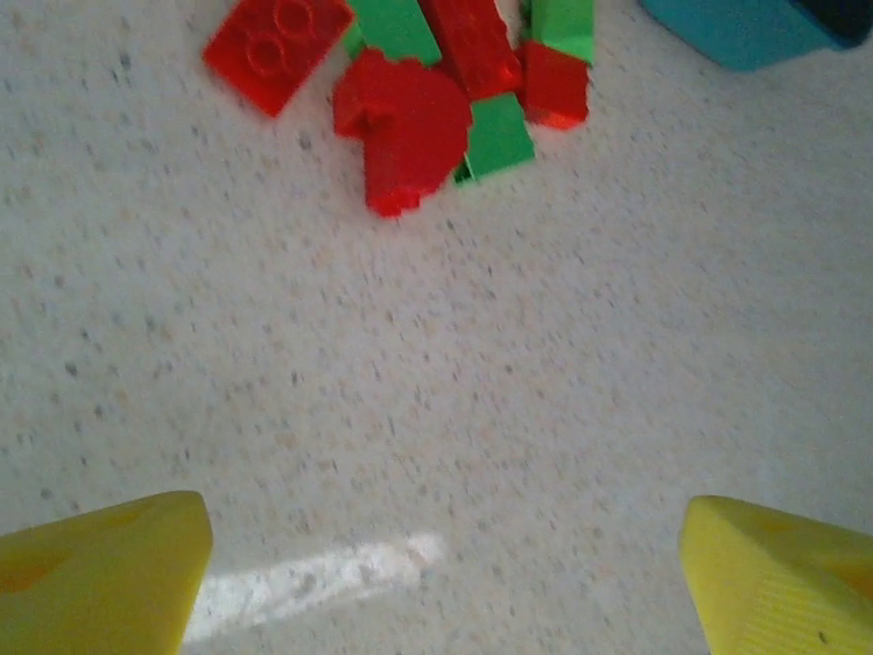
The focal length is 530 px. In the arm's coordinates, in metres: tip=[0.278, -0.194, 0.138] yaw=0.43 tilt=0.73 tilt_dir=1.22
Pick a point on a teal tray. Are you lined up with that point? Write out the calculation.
Teal tray: at (737, 34)
Spot straight below the gripper: (268, 423)
Gap right in the picture ~ 0.248 m
Gap up in the picture ~ 0.204 m
Picture right, in the arm's axes = (cos(yaw), sin(yaw)) = (cos(0.43), sin(0.43)) = (0.909, 0.417)
Picture up, in the arm's axes = (-sin(yaw), cos(yaw)) = (-0.417, 0.909)
Move = gap right * picture right + gap up * picture up = 0.248 * (0.909, 0.417) + 0.204 * (-0.417, 0.909) = (0.140, 0.289) m
Target = tip + move = (0.278, -0.194) + (0.140, 0.289) = (0.418, 0.095) m
Length of the move = sqrt(0.140**2 + 0.289**2) = 0.321 m
Lined up (within 0.02 m)? 0.321 >= 0.02, so no
